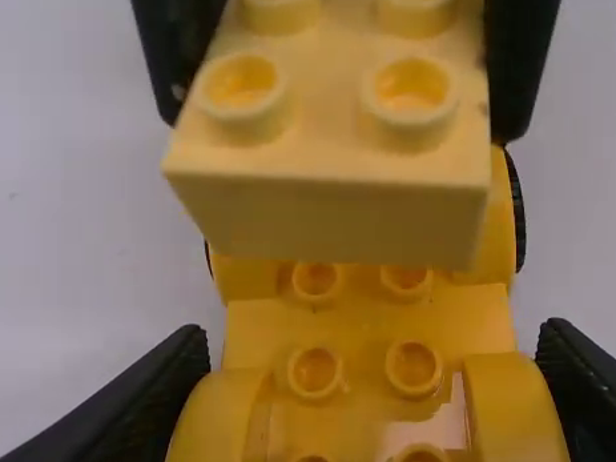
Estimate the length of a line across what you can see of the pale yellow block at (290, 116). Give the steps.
Physical size ≈ 3.0 cm
Opposite edges: (180, 116), (486, 116)
Size in the image = 486 - 180 = 306 px
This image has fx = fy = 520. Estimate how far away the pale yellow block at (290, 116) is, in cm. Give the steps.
Distance from the camera = focal length · physical size / size in the image = 520 · 3.0 / 306 = 5.1 cm
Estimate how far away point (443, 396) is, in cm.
7.8
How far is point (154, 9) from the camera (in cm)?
5.3
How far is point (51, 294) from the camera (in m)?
0.117
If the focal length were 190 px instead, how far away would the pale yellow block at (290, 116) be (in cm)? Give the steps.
Distance from the camera = focal length · physical size / size in the image = 190 · 3.0 / 306 = 1.9 cm
